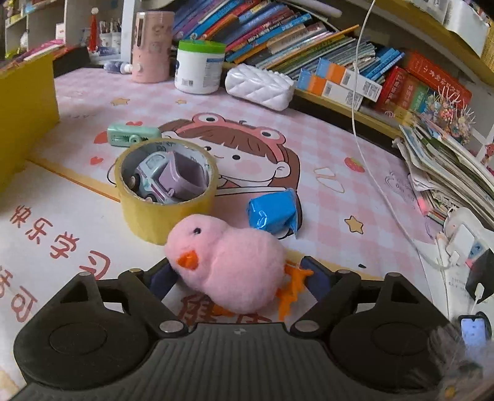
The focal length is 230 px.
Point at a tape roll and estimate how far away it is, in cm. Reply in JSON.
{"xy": [151, 221], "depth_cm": 15.5}
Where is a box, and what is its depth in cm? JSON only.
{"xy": [326, 70], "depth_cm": 39.1}
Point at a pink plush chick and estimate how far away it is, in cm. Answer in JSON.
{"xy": [237, 266], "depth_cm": 11.0}
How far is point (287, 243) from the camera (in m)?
0.196
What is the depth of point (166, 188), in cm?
15.8
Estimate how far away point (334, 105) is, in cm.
42.2
